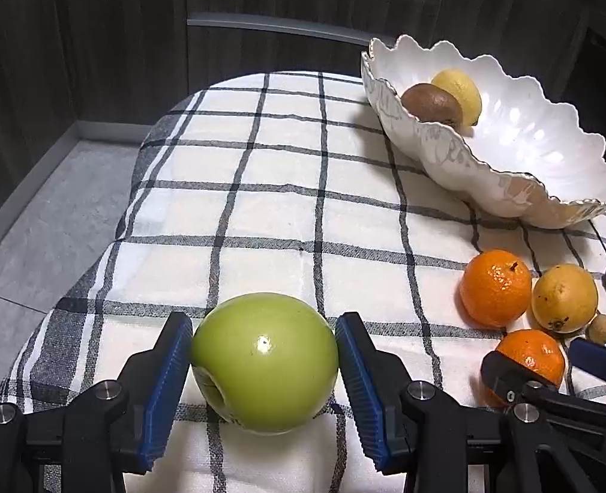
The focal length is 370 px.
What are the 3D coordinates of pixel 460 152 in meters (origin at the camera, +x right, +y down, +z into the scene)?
(0.105, -0.060, 0.222)

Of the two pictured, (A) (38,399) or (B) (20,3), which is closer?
(A) (38,399)

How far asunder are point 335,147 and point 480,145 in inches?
6.51

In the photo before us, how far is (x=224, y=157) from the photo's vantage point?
275 mm

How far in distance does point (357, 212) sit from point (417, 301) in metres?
0.078

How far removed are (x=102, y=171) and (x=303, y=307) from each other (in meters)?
1.037

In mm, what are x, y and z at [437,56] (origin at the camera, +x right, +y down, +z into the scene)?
(168, -225, 384)

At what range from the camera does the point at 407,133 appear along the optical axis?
0.256 m

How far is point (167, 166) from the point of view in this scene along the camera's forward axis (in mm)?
259

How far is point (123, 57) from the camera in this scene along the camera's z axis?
0.802m

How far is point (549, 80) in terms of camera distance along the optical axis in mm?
765

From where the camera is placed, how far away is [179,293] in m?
0.190

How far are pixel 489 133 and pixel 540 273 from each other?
7.83 inches

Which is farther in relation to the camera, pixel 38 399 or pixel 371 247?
pixel 371 247

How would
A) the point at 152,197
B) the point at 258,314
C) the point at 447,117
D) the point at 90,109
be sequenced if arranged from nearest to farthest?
1. the point at 258,314
2. the point at 152,197
3. the point at 447,117
4. the point at 90,109

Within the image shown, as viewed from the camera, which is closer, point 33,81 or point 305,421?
point 305,421

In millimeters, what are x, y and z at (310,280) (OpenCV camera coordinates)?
(4, 19, 211)

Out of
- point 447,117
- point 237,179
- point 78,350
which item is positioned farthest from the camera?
point 447,117

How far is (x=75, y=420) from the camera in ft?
0.194

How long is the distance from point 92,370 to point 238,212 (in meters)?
0.135

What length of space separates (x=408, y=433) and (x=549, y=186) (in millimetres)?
357

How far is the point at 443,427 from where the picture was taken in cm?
6.6

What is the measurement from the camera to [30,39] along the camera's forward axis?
618mm
